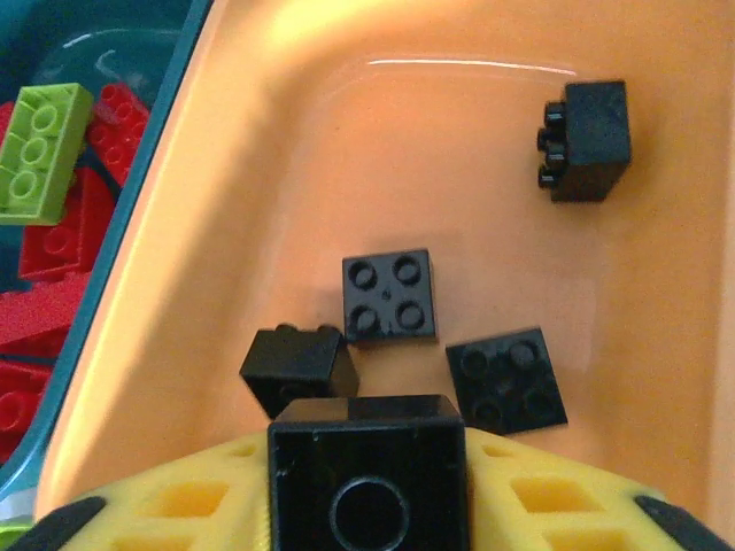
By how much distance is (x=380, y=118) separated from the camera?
20.0cm

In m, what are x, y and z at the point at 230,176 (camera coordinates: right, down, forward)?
(-0.052, -0.040, 0.172)

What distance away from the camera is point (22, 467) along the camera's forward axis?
12.5cm

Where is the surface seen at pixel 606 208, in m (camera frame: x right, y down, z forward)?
(0.089, -0.027, 0.168)

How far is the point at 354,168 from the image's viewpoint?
0.196 metres

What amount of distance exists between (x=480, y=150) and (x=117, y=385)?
0.158 metres

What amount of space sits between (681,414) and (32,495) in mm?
174

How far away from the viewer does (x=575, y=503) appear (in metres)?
0.069

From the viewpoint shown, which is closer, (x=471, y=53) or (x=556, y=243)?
(x=556, y=243)

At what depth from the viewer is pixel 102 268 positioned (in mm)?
136

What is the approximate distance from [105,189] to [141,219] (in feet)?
0.290

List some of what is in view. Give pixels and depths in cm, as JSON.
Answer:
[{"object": "black lego", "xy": [368, 458], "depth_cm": 7.4}, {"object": "orange container", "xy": [287, 172], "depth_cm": 19.8}]

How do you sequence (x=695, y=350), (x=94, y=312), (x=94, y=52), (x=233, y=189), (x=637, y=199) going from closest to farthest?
(x=695, y=350)
(x=94, y=312)
(x=637, y=199)
(x=233, y=189)
(x=94, y=52)

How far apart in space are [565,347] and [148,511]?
5.52 inches

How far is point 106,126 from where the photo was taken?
0.209 meters

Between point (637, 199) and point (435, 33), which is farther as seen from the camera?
point (435, 33)

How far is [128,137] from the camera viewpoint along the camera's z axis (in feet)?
0.677

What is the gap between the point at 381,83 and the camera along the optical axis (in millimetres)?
203
